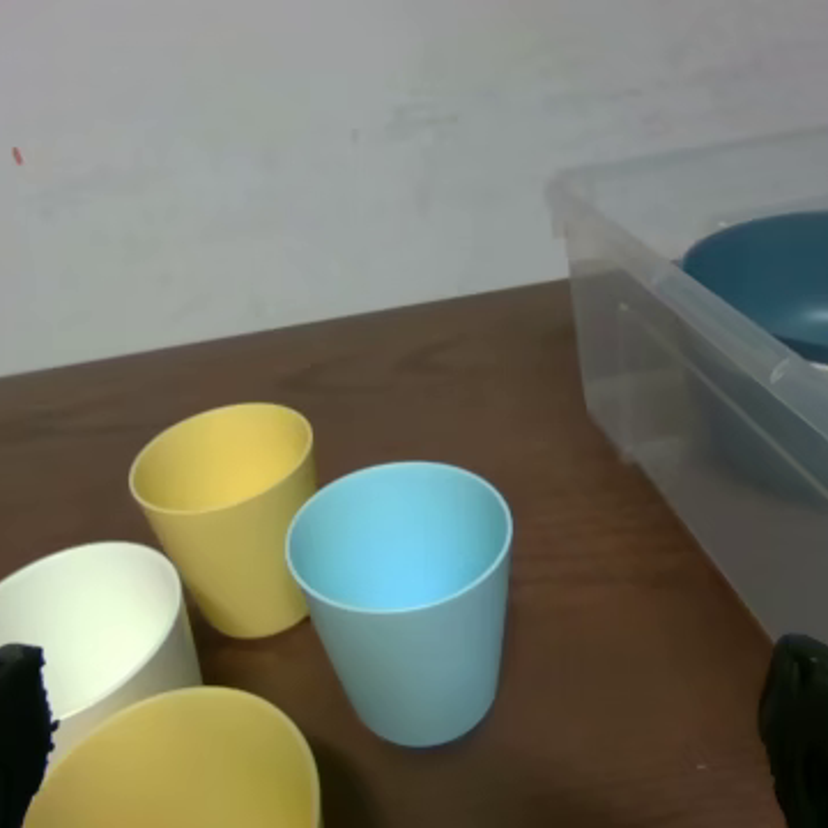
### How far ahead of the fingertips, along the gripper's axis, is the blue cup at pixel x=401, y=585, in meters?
0.170 meters

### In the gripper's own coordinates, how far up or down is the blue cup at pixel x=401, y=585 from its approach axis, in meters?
down: 0.122 meters

